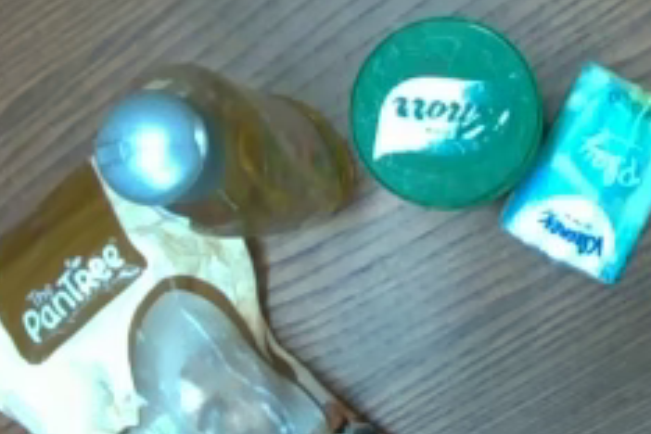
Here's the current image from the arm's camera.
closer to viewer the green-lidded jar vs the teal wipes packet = the green-lidded jar
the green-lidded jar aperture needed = 6.3 cm
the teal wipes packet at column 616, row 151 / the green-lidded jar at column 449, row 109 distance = 8.7 cm
